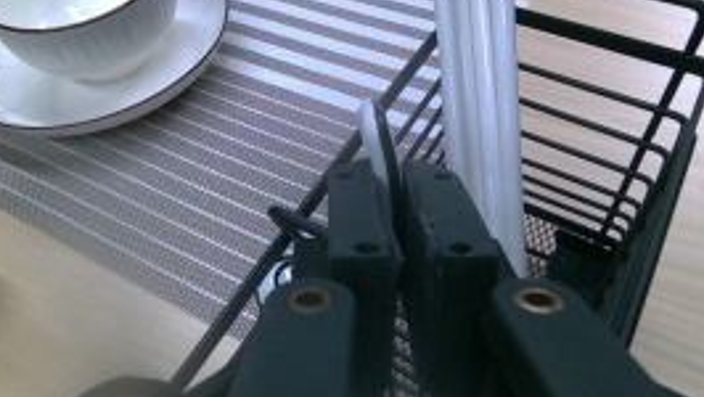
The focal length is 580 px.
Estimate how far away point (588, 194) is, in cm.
30.0
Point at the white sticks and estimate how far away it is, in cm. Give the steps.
Location: (467, 14)
Endpoints: (441, 66), (515, 62)
Size in pixels = √((515 - 441)² + (66 - 62)²) = 74 px
Physical size ≈ 2.3 cm
Depth = focal length × physical size / size in pixels = 580 × 2.3 / 74 = 18.0 cm
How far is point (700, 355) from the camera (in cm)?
24.5
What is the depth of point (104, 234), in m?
0.309
